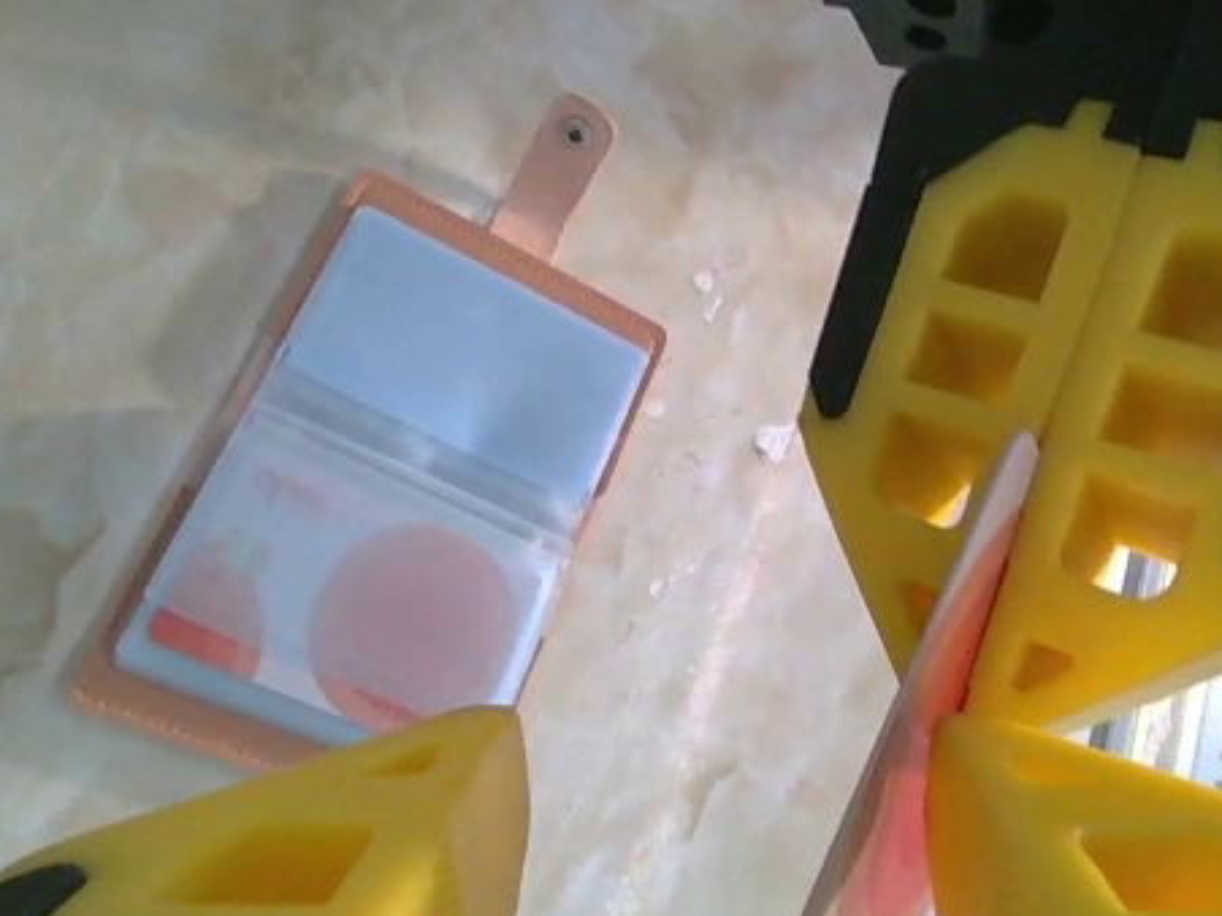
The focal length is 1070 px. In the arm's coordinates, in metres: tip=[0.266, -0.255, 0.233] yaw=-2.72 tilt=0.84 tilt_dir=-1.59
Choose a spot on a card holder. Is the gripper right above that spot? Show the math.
Card holder: at (353, 559)
Where the gripper would land: (379, 711)
Error right in the image ≈ -0.011 m
Error up in the image ≈ 0.038 m
Image right, in the arm's axes = (cos(yaw), sin(yaw)) = (cos(-2.72), sin(-2.72)) = (-0.912, -0.409)
Image up, in the arm's axes = (-sin(yaw), cos(yaw)) = (0.409, -0.912)
Move = error right × image right + error up × image up = -0.011 × (-0.912, -0.409) + 0.038 × (0.409, -0.912) = (0.026, -0.030) m
New position = tip + move = (0.266, -0.255) + (0.026, -0.030) = (0.292, -0.285) m
Distance to move = √(0.026² + (-0.030)²) = 0.040 m
Lined up (within 0.02 m)? 0.040 ≥ 0.02, so no
